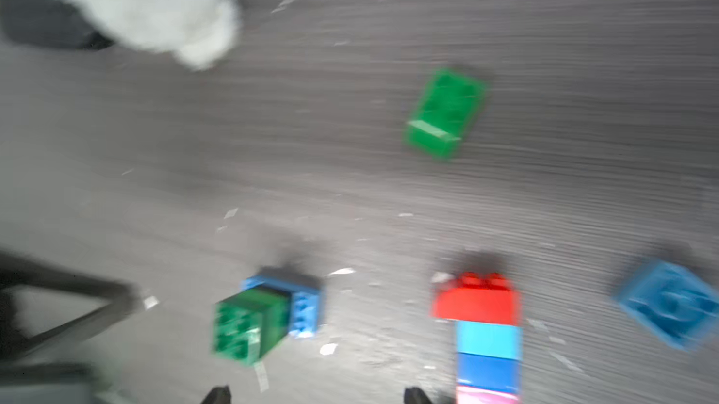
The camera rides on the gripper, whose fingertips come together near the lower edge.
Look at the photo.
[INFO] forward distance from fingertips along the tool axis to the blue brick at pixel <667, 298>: 81 mm
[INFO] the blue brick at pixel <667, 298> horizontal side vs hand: right
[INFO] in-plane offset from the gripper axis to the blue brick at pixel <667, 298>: right: 190 mm and down: 30 mm
